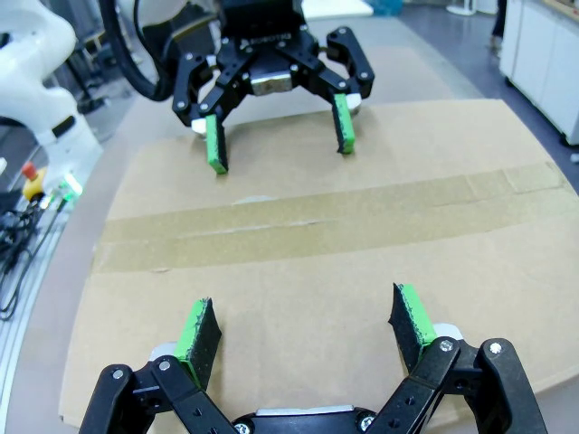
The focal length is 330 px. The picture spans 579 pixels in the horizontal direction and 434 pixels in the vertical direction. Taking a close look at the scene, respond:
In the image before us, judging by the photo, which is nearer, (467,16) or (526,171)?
(526,171)

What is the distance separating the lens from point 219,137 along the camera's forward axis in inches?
8.67

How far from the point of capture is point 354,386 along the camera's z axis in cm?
12.2

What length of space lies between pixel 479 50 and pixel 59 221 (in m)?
3.06

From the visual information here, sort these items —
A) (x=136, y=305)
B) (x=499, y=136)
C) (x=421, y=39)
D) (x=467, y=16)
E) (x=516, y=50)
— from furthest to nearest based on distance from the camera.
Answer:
(x=467, y=16) → (x=421, y=39) → (x=516, y=50) → (x=499, y=136) → (x=136, y=305)

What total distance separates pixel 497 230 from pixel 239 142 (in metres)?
0.20

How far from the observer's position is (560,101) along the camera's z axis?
1.35m

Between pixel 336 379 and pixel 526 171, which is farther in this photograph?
pixel 526 171

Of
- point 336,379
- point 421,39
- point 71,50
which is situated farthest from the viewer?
point 421,39

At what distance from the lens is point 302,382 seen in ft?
0.41

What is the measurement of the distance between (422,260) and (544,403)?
0.15m

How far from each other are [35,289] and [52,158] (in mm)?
269

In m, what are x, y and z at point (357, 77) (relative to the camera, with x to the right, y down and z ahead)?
(0.048, -0.104, 0.214)

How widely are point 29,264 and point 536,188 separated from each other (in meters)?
0.81

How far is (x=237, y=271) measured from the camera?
0.17 meters

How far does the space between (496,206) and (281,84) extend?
17.2 cm

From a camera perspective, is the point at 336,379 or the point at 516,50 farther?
the point at 516,50

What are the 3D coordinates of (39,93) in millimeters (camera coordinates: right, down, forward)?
(-451, -234, 436)

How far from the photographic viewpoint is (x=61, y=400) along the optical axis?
0.13 metres

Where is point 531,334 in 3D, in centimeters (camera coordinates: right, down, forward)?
(11.2, 5.2, 11.8)

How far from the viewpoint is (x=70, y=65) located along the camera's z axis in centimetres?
238.4

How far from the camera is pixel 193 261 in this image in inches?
6.96

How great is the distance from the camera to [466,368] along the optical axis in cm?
8.2
